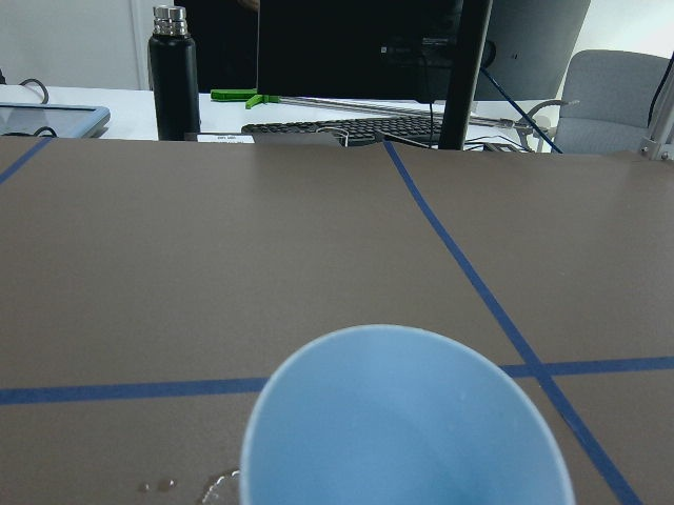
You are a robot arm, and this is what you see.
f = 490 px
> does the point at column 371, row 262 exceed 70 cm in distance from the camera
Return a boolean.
false
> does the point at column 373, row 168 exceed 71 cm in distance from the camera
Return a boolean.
false
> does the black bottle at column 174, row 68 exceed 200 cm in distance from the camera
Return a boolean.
false
